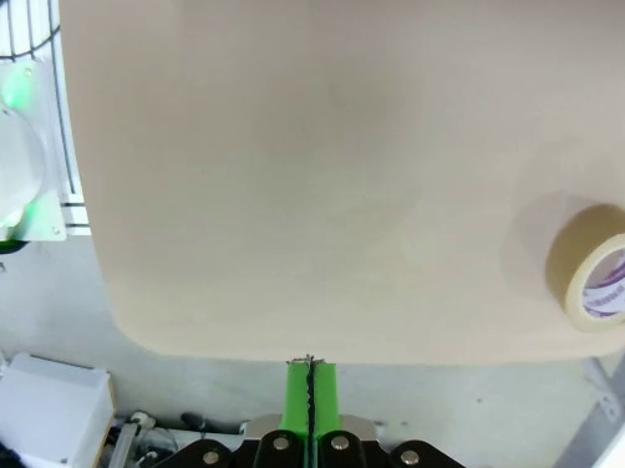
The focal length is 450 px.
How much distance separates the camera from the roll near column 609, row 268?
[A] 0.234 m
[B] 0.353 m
[B] 0.353 m
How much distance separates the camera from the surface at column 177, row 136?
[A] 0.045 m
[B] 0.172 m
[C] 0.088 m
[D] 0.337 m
[D] 0.337 m
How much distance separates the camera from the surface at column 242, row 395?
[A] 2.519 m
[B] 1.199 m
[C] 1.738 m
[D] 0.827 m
[C] 1.738 m
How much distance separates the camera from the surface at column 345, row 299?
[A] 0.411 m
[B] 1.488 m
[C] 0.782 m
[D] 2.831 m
[A] 0.411 m
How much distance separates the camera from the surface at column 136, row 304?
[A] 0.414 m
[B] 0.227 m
[A] 0.414 m
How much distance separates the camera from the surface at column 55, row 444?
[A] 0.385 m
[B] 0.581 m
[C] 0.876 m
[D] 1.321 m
[D] 1.321 m
